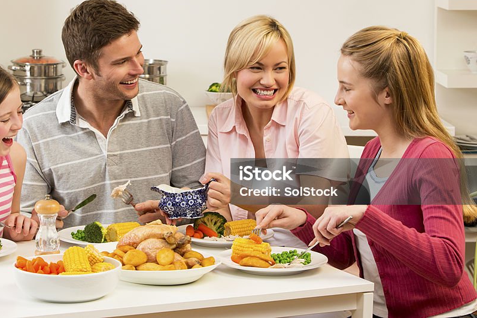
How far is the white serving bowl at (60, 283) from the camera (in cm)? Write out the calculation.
Edge pixels: (14, 276), (119, 276)
Real size ≈ 24.1 cm
Apparent size = 119 - 14 = 105 px
Focal length ≈ 2090 px
Distance from the camera = focal length × real size / apparent size = 2090 × 24.1 / 105 = 479.7 cm
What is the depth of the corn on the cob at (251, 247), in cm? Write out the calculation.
Edge pixels: (231, 246), (270, 246)
Real size ≈ 9.5 cm
Apparent size = 270 - 231 = 39 px
Distance from the camera = focal length × real size / apparent size = 2090 × 9.5 / 39 = 509.1 cm
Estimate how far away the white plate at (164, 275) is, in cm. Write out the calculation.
Edge pixels: (119, 275), (218, 266)
Real size ≈ 23.4 cm
Apparent size = √((218 - 119)² + (275 - 266)²) = 99 px
Distance from the camera = focal length × real size / apparent size = 2090 × 23.4 / 99 = 494.0 cm
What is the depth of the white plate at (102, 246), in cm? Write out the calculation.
Edge pixels: (59, 234), (117, 242)
Real size ≈ 14.8 cm
Apparent size = √((117 - 59)² + (242 - 234)²) = 59 px
Distance from the camera = focal length × real size / apparent size = 2090 × 14.8 / 59 = 524.3 cm
